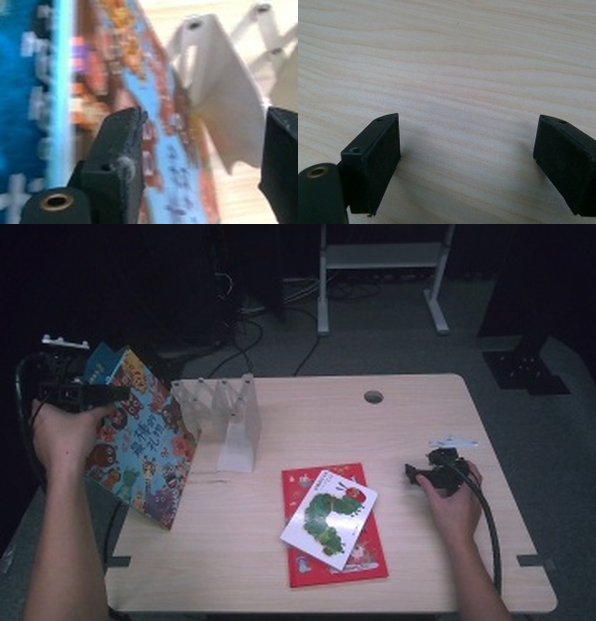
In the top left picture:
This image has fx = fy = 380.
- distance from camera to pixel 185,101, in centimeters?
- 31.0 centimeters
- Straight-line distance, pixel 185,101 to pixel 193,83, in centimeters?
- 1.9 centimeters
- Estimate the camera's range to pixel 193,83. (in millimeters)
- 320 millimeters
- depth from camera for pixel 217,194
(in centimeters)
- 35.7 centimeters
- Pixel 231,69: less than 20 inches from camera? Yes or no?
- yes
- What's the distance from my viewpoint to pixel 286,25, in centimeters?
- 45.4 centimeters
